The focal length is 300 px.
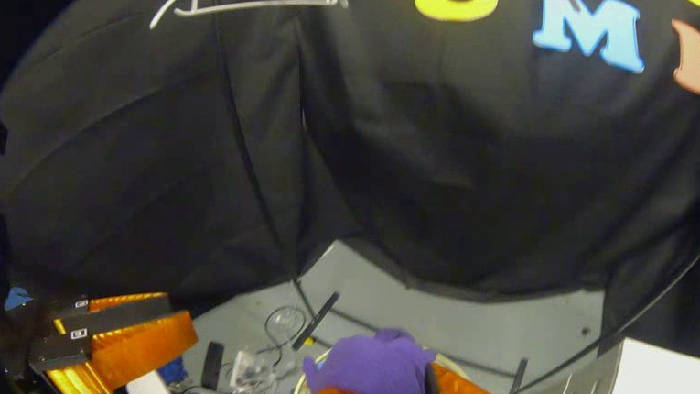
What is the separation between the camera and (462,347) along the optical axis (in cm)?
100.1

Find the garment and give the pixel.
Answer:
(384,376)

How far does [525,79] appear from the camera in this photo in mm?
682

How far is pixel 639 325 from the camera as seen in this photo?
0.61 m

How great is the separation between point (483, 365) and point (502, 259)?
0.51 m

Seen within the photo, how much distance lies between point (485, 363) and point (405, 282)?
1.961ft

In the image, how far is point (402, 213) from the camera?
111.3 cm

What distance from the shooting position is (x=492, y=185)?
898 millimetres

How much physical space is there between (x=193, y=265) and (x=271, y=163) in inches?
23.41

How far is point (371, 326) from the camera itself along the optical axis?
4.006 ft

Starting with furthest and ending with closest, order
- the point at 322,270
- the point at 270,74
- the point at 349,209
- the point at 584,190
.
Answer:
1. the point at 322,270
2. the point at 349,209
3. the point at 270,74
4. the point at 584,190

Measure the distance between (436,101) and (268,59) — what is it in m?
0.69

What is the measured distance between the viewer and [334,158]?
1116mm

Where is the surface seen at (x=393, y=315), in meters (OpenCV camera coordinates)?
(0.194, 0.627, 1.250)

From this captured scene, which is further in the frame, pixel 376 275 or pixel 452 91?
pixel 376 275

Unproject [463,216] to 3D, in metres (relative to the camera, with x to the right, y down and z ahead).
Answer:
(0.416, 0.076, 1.012)

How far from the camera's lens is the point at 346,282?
58.81 inches

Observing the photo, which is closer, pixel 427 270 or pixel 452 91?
pixel 452 91
